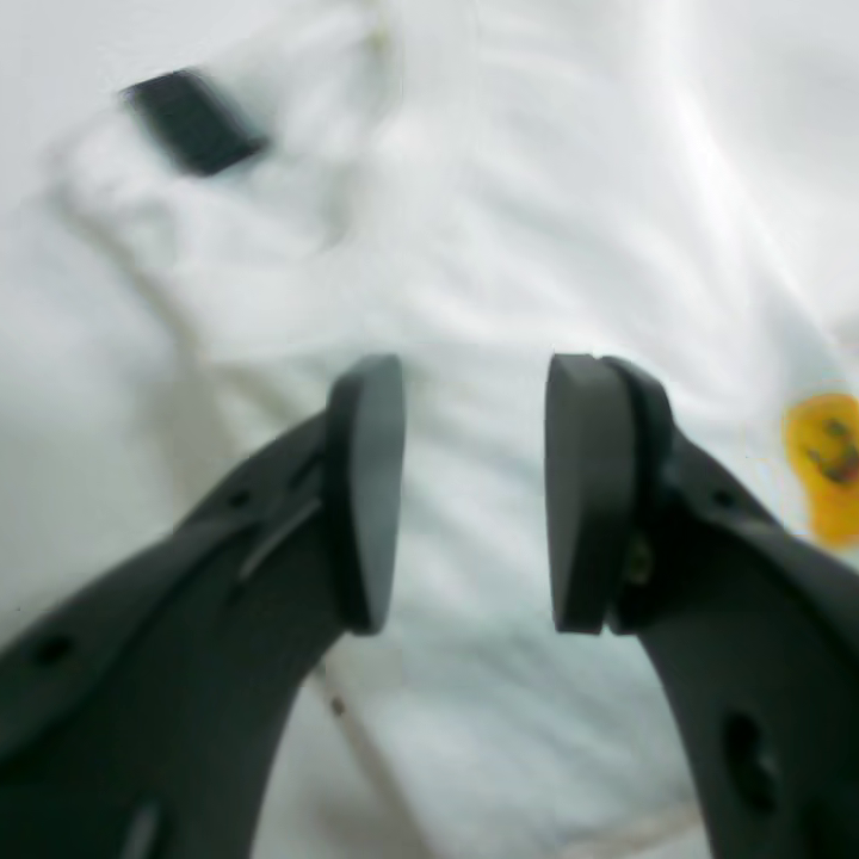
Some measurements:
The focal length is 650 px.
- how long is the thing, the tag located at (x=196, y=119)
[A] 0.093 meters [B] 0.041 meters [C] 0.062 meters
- B
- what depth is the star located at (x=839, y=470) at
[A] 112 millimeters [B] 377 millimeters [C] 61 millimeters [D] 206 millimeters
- D
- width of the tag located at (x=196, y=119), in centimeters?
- 2.5 centimeters
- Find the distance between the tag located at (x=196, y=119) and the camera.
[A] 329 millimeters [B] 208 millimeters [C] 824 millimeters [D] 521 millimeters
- B
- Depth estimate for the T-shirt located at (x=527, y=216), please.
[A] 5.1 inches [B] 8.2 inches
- B
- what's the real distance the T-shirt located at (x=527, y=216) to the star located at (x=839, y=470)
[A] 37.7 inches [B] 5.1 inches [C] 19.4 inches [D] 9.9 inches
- B
